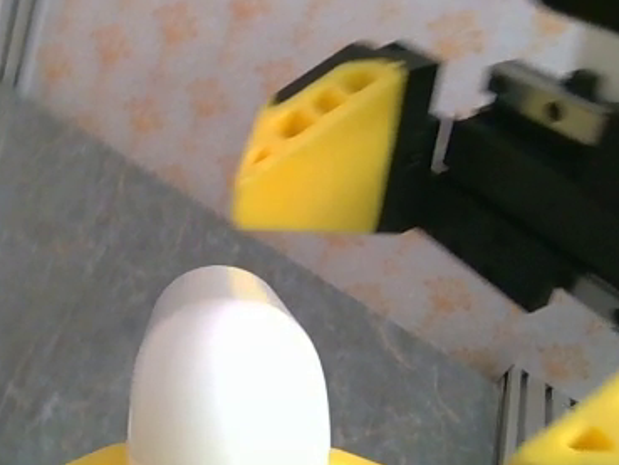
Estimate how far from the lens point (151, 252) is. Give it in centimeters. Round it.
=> It's 65 centimeters away.
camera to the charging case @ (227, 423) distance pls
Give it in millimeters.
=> Looks like 60 millimeters.
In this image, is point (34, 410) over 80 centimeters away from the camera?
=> no
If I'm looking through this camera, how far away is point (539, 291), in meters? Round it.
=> Approximately 0.20 meters.
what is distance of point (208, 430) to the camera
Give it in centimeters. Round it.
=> Approximately 6 centimeters.
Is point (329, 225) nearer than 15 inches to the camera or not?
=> yes
